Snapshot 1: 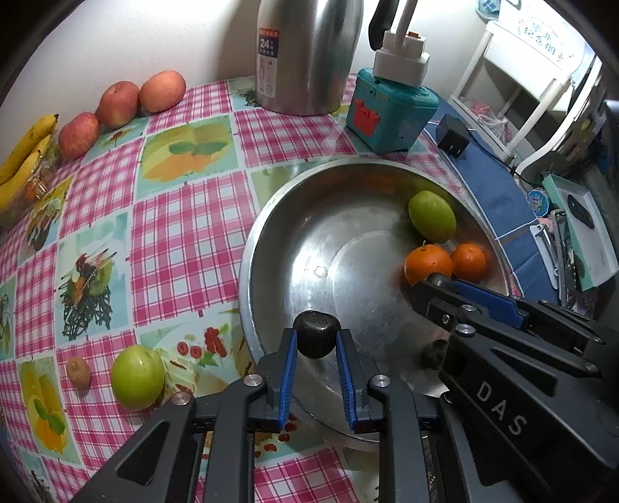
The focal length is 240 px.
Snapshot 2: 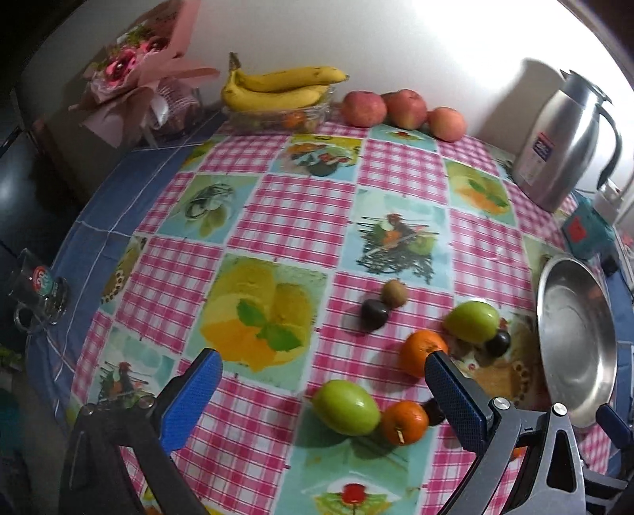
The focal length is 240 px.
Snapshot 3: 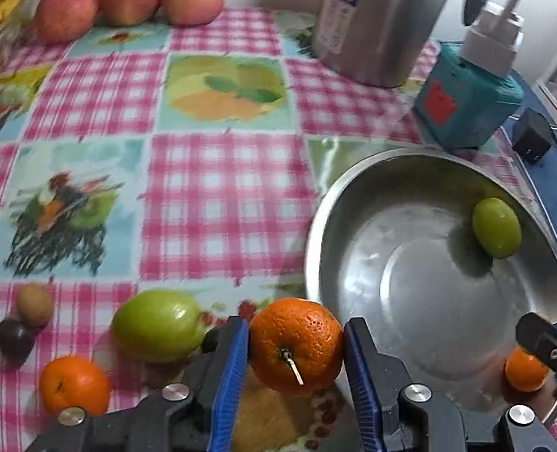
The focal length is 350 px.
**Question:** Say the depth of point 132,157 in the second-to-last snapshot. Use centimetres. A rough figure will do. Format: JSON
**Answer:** {"estimate_cm": 38}

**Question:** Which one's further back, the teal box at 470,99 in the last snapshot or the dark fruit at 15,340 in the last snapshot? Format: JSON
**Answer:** {"estimate": "teal box"}

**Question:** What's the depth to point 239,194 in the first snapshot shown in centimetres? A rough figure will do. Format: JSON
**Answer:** {"estimate_cm": 20}

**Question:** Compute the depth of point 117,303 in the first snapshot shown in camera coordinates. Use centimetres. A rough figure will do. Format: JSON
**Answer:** {"estimate_cm": 15}

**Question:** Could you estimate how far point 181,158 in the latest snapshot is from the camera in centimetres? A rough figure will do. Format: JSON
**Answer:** {"estimate_cm": 25}

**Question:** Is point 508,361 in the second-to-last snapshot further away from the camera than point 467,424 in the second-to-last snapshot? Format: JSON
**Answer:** {"estimate": true}

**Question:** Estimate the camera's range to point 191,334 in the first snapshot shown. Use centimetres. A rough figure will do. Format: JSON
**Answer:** {"estimate_cm": 15}

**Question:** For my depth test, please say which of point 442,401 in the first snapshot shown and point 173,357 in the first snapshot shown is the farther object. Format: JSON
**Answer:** {"estimate": "point 173,357 in the first snapshot shown"}

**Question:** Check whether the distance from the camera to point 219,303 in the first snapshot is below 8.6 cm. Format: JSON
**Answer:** {"estimate": false}

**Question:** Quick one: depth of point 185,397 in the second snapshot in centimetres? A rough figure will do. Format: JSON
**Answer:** {"estimate_cm": 7}

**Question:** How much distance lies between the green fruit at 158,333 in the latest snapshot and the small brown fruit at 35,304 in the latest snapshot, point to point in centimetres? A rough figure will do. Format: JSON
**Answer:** {"estimate_cm": 8}

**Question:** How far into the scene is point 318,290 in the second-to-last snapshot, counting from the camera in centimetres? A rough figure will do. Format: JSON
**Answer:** {"estimate_cm": 22}

